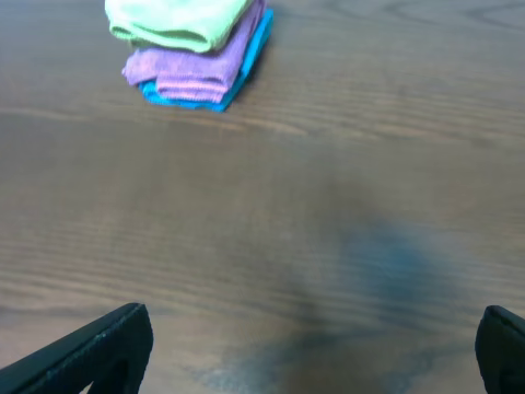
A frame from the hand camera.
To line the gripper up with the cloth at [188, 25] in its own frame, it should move 10.8 centimeters left and 7.1 centimeters up.
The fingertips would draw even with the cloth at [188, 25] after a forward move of 27.6 centimeters.
